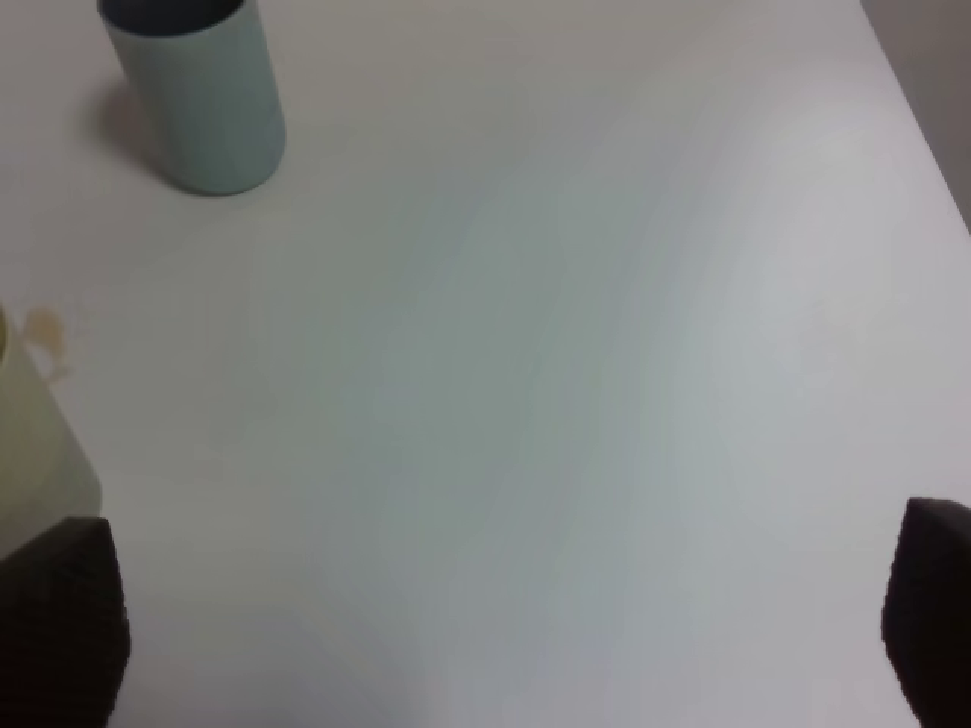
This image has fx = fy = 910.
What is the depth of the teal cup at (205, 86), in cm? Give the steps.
True size ≈ 6.1 cm
Endpoints: (141, 104), (272, 69)
Size in pixels = √((272 - 141)² + (104 - 69)²) = 136 px
Depth = focal length · true size / size in pixels = 910 · 6.1 / 136 = 40.8 cm
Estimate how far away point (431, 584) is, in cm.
34.2
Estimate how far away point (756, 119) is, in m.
0.506
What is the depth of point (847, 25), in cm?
55.9
